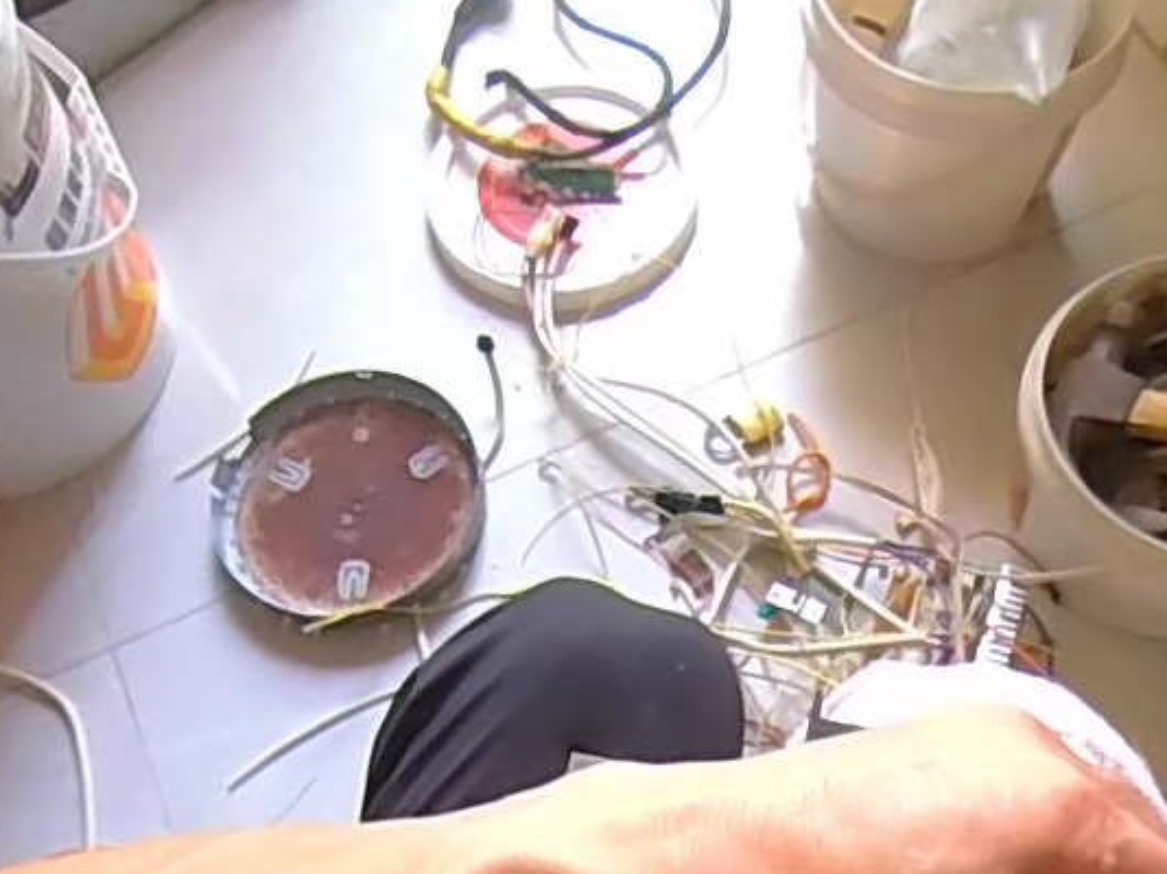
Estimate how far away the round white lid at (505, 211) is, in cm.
104.4
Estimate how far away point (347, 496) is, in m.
0.943
